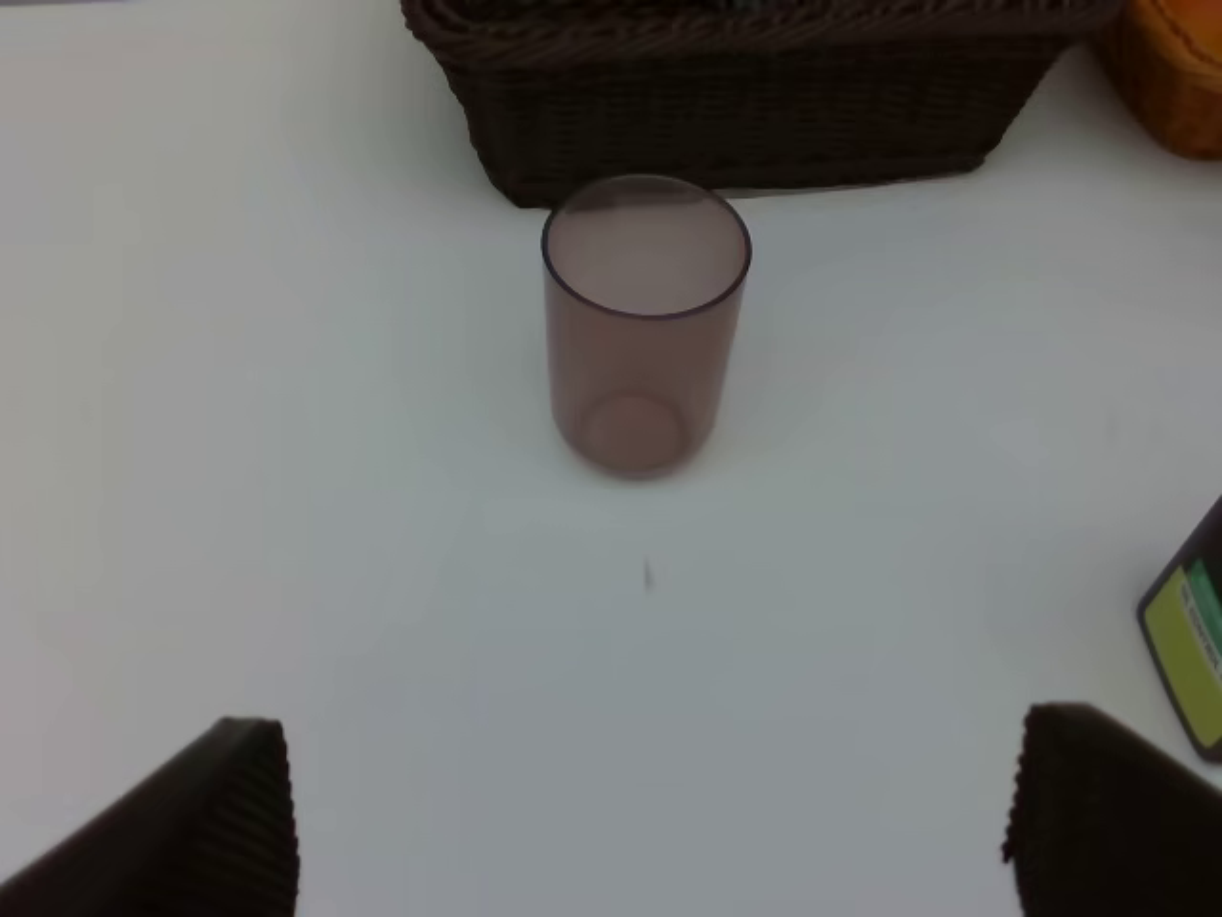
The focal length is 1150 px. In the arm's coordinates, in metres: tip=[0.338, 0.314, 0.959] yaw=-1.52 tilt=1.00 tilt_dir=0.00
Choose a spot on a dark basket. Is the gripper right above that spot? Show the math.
Dark basket: pixel (715, 94)
Spot straight below the gripper: below the picture
Gap right in the picture ≈ 0.053 m
Gap up in the picture ≈ 0.348 m
Picture right, in the arm's axes = (cos(yaw), sin(yaw)) = (cos(-1.52), sin(-1.52)) = (0.051, -0.999)
Picture up, in the arm's axes = (-sin(yaw), cos(yaw)) = (0.999, 0.051)
Move = gap right × picture right + gap up × picture up = 0.053 × (0.051, -0.999) + 0.348 × (0.999, 0.051) = (0.350, -0.035) m
Target = tip + move = (0.338, 0.314) + (0.350, -0.035) = (0.688, 0.279) m
Length of the move = √(0.350² + (-0.035)²) = 0.352 m
Lined up (within 0.02 m)? 0.352 ≥ 0.02, so no
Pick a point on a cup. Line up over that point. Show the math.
Cup: pixel (646, 253)
Spot straight below the gripper: below the picture
Gap right in the picture ≈ 0.021 m
Gap up in the picture ≈ 0.240 m
Picture right, in the arm's axes = (cos(yaw), sin(yaw)) = (cos(-1.52), sin(-1.52)) = (0.051, -0.999)
Picture up, in the arm's axes = (-sin(yaw), cos(yaw)) = (0.999, 0.051)
Move = gap right × picture right + gap up × picture up = 0.021 × (0.051, -0.999) + 0.240 × (0.999, 0.051) = (0.241, -0.009) m
Target = tip + move = (0.338, 0.314) + (0.241, -0.009) = (0.579, 0.305) m
Length of the move = √(0.241² + (-0.009)²) = 0.241 m
Lined up to begin with (within 0.02 m)? 0.241 ≥ 0.02, so no
